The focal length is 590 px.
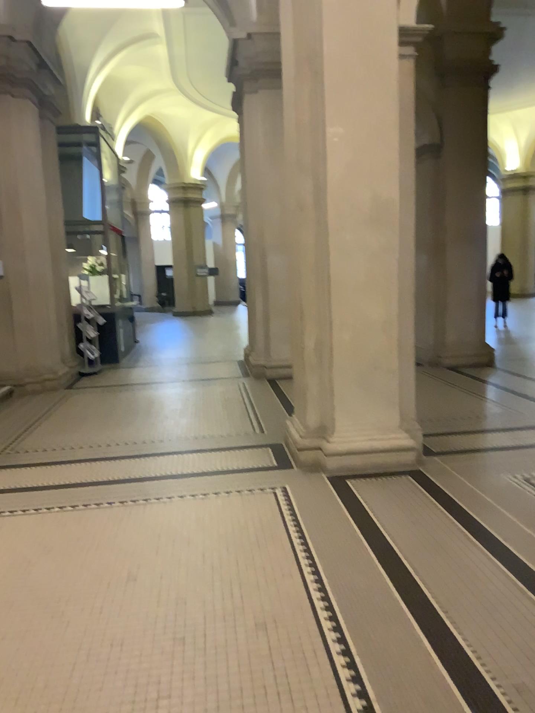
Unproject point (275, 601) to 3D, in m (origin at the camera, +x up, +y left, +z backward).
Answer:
(-1.17, -0.04, -2.72)

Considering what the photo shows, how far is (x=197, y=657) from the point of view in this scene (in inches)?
92.7

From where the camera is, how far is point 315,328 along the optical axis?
4547 millimetres

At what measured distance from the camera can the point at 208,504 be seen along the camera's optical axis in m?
3.94

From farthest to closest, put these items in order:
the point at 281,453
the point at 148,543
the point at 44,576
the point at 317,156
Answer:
the point at 281,453
the point at 317,156
the point at 148,543
the point at 44,576

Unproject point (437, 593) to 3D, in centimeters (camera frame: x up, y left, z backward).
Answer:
(-114, -80, -275)

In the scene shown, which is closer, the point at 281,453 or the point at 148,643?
the point at 148,643

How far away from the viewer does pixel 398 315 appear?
444 cm

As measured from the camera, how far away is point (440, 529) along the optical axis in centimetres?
340

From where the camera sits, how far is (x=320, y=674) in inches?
88.0

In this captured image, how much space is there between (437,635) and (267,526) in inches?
51.6

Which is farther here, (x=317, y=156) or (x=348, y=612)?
(x=317, y=156)

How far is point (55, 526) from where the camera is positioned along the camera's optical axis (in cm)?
371

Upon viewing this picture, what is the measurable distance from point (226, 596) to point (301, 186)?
299cm

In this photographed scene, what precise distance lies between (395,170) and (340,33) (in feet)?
3.31

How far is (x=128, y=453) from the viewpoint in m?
4.98

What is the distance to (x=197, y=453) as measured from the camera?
4.96m

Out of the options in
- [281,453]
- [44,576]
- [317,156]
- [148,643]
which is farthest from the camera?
[281,453]

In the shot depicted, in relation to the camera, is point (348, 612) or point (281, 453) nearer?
point (348, 612)

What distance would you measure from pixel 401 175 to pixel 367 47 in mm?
902

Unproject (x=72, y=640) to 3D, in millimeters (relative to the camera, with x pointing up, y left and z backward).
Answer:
(-1231, 817, -2490)

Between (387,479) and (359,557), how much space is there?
123 cm

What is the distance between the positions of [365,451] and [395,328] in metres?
0.95
